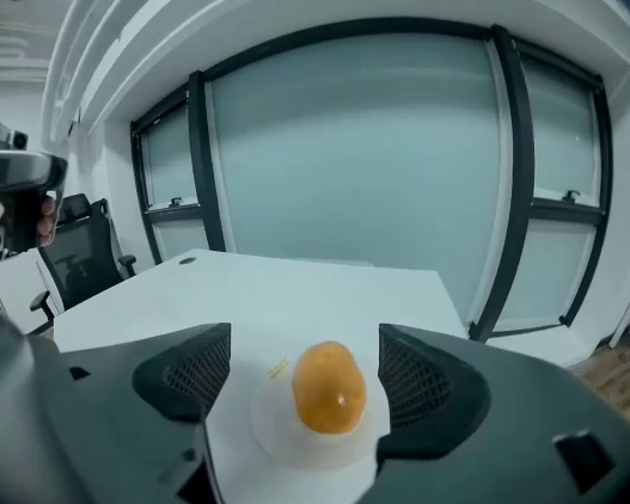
- Find the depth of pixel column 360, row 178. (Unit: centimetres)
- 82.2 cm
- Is pixel column 429, row 283 nearer the camera than pixel column 267, row 380, or is it the reverse?
- pixel column 267, row 380
- Pixel column 401, row 231 or pixel column 216, row 299, which one's closer?
- pixel column 216, row 299
- i need the depth for pixel column 279, row 210
(Unit: centimetres)
- 99.9 cm
- Estimate the camera's range to pixel column 190, row 139. (Unit: centimetres)
- 82.9 cm
- How distant is pixel column 267, row 380 from pixel column 360, row 178 (centimetres)?
- 85.4 cm
